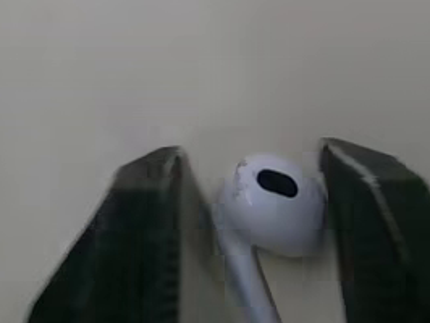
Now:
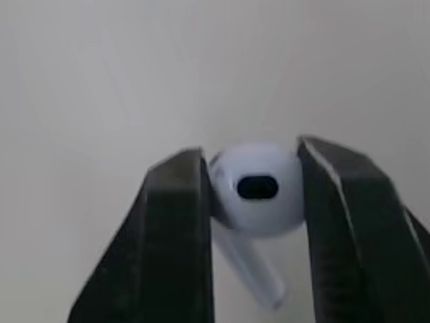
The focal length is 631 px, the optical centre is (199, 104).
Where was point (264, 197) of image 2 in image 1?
moved
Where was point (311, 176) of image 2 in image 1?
on the gripper
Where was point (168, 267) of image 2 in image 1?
on the gripper
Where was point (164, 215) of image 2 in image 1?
on the gripper
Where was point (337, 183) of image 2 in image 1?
on the gripper
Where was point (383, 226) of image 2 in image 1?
on the gripper
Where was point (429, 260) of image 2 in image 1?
on the gripper
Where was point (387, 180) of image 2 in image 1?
on the gripper
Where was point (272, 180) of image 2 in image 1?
on the gripper
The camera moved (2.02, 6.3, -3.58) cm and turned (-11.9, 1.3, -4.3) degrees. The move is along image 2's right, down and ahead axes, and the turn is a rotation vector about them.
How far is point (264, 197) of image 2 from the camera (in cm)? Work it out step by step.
Match in image 1: it moved, so can't triangulate
Depth ≈ 9.5 cm
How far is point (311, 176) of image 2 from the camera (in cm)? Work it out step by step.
Match in image 1: it moves with the camera, so can't triangulate
Depth ≈ 9.1 cm
